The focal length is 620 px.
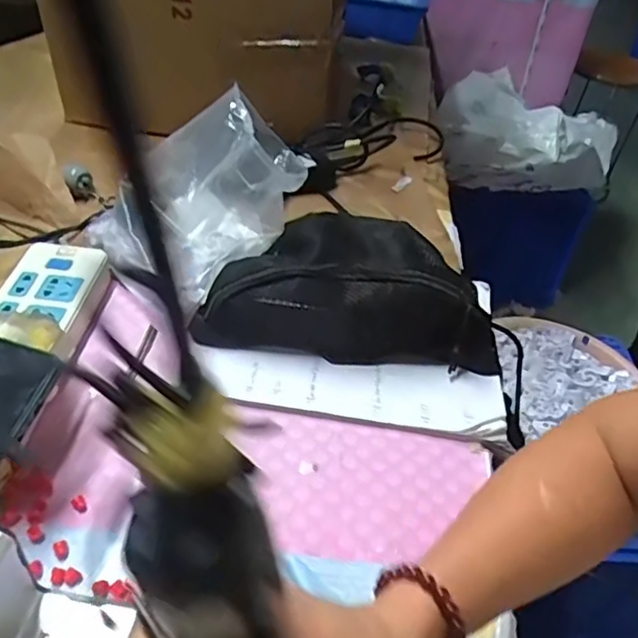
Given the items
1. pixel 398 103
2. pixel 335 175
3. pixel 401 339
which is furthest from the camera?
pixel 398 103

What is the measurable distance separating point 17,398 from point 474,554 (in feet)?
1.022

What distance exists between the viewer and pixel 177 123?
0.931 m

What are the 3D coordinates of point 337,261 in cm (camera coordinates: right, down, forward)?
(1.7, -5.3, 56.9)

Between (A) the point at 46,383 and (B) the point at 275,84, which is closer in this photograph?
(A) the point at 46,383

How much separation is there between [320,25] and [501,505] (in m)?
0.739

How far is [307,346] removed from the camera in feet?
1.891

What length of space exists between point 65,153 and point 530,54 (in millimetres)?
2250

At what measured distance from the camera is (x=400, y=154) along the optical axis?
90.0cm

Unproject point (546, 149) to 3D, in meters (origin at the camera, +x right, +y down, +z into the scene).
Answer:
(0.555, -0.413, 1.511)

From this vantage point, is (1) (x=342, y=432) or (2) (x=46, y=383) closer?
(2) (x=46, y=383)

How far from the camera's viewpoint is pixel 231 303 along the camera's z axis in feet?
1.844

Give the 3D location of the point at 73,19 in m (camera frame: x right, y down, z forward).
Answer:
(-0.355, -0.433, 0.896)

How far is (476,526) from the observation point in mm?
322

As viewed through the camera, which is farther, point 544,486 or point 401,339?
point 401,339

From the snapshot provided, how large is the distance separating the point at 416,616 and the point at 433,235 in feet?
1.801

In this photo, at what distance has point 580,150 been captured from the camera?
5.188 ft

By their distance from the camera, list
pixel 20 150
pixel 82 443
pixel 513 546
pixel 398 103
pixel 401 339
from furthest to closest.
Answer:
pixel 398 103
pixel 20 150
pixel 401 339
pixel 82 443
pixel 513 546

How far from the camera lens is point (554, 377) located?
999 mm

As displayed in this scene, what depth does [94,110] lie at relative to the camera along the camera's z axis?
971 mm

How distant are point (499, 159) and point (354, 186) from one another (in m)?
0.892

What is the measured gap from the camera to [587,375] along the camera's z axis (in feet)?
3.309

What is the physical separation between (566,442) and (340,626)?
182mm
